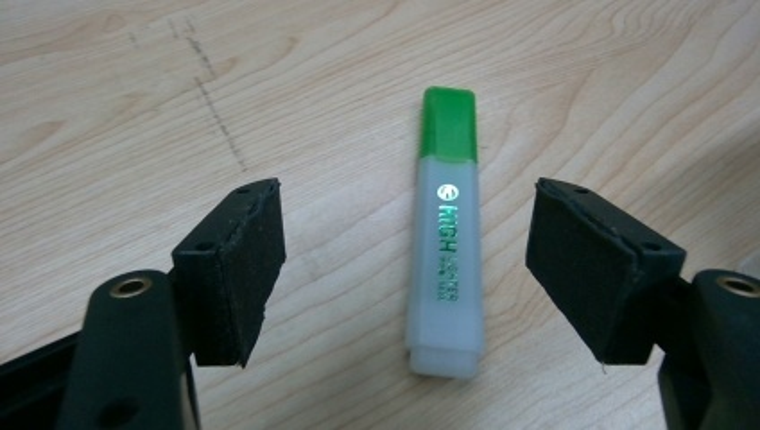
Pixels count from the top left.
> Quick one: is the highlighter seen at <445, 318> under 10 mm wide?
No.
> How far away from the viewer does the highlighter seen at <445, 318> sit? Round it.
13 cm.
